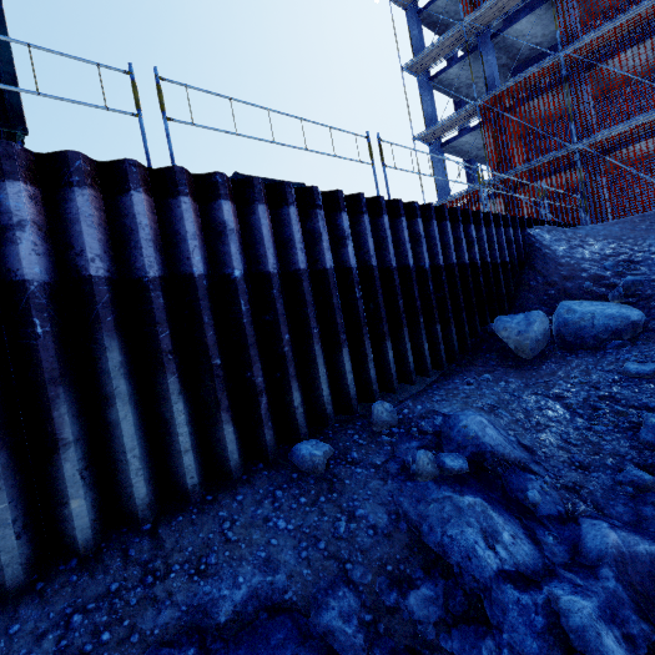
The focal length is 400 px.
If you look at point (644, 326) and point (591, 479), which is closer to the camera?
point (591, 479)

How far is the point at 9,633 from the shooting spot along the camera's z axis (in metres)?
3.12

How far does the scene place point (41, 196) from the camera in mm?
3951

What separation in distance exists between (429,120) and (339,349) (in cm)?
2315

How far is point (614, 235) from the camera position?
437 inches

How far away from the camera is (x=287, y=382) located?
17.3 feet

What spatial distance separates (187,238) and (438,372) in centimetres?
500

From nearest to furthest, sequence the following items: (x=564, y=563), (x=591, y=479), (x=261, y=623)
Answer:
(x=261, y=623) < (x=564, y=563) < (x=591, y=479)

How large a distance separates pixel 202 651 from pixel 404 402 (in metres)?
3.84

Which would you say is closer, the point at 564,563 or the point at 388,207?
the point at 564,563

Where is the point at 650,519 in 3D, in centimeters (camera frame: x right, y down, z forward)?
(327, 194, 379)

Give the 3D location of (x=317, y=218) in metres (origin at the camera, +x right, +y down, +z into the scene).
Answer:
(-0.13, -1.60, 5.94)

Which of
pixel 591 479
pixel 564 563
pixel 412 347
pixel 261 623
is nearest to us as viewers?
pixel 261 623

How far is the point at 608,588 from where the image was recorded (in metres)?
3.15

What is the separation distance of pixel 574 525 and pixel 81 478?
4756 millimetres

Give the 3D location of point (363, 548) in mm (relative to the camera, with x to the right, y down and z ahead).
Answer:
(353, 2117, 3769)

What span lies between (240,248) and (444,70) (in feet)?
80.0

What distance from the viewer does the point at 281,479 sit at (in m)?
4.63

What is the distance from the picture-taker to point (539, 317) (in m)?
7.34

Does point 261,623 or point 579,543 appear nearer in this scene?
point 261,623

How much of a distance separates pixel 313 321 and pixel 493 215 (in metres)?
6.62

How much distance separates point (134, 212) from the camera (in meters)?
4.32

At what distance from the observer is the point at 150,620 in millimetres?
3205
